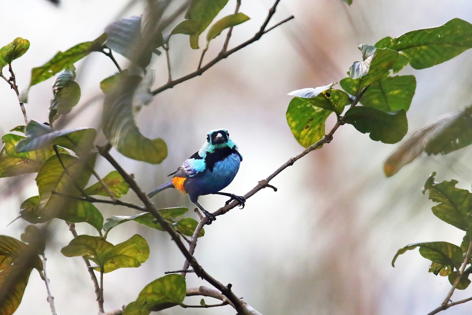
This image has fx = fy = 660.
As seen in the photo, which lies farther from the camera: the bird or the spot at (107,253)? The bird.
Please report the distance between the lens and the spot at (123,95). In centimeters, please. Approximately 33.4 centimeters.
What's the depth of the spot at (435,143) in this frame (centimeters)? Approximately 32.4 centimeters.
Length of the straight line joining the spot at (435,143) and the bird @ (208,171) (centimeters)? Approximately 36.4 centimeters.
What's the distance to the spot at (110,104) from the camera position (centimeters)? Approximately 33.2 centimeters.
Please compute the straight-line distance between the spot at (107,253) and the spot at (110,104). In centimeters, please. Approximately 11.8 centimeters.
